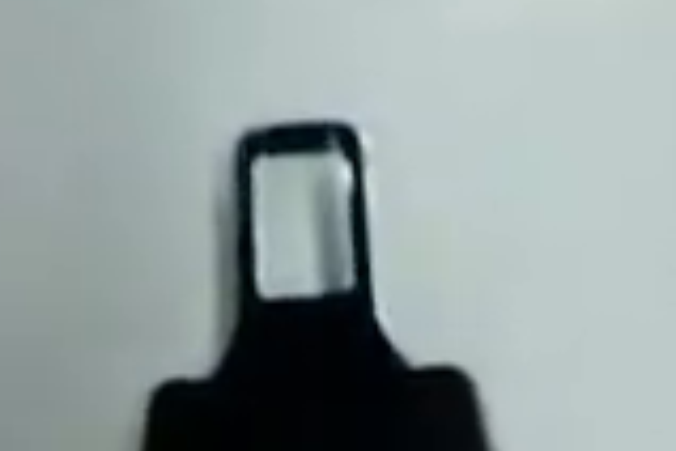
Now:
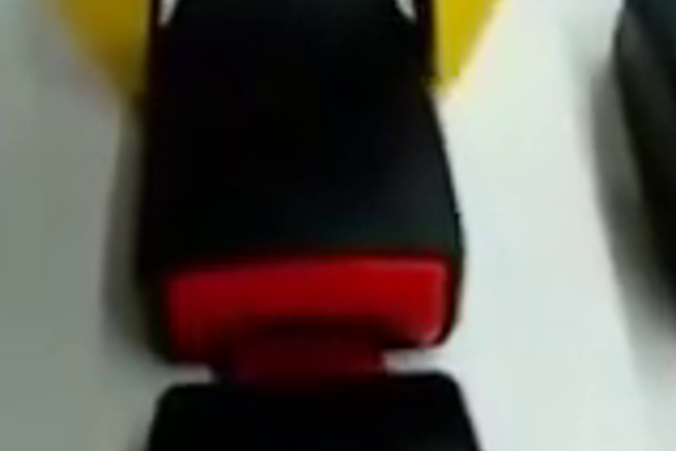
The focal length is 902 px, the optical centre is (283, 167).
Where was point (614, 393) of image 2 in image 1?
out of view
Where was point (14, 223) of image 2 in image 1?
out of view
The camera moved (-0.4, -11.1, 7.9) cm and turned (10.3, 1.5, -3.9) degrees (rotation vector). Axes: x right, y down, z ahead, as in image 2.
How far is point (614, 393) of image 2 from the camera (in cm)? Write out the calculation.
In image 1: out of view, so can't triangulate
Depth by eye ≈ 14.5 cm
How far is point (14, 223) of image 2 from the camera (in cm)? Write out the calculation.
In image 1: out of view, so can't triangulate
Depth by eye ≈ 16.9 cm
